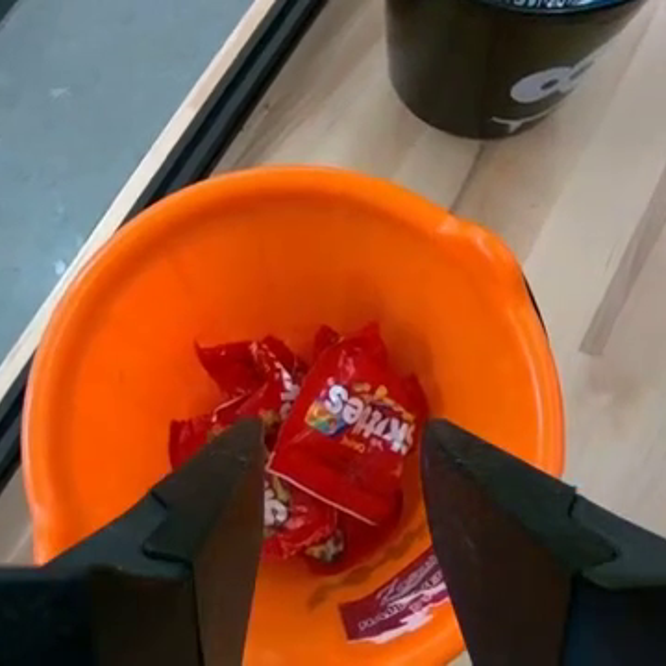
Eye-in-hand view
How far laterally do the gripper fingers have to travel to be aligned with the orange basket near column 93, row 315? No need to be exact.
left: 8 centimeters
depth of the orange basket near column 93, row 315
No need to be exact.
20 centimeters
